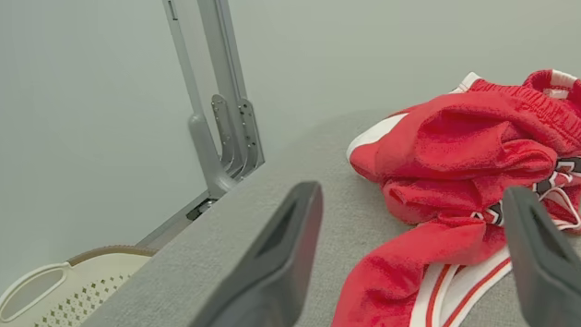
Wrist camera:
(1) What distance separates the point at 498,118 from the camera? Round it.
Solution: About 0.25 meters.
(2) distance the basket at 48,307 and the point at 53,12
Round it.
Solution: About 0.40 meters.
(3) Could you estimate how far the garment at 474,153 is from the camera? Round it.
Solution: About 0.24 meters.
